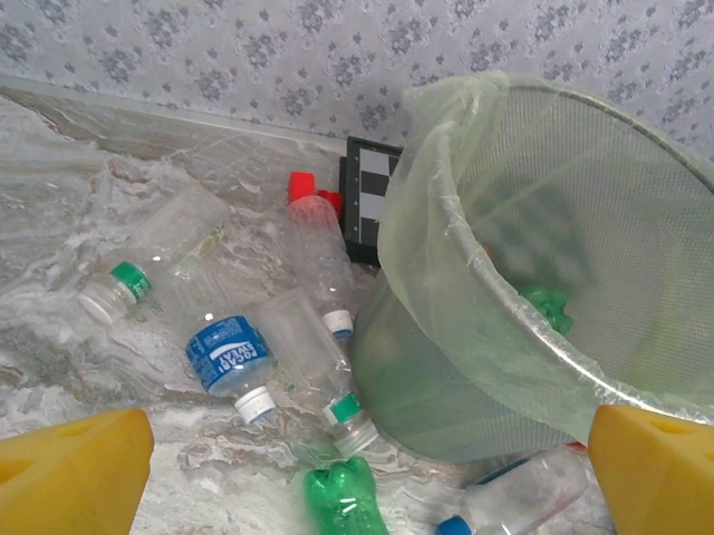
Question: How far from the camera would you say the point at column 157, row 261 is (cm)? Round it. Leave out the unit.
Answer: 42

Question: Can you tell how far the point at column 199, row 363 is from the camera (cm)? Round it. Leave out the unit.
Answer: 38

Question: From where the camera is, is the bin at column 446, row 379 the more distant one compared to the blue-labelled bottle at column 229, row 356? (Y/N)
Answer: N

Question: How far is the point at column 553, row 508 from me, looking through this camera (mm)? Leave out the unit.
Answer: 412

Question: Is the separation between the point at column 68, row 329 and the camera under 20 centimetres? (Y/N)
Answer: N

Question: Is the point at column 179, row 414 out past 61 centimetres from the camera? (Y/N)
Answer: N

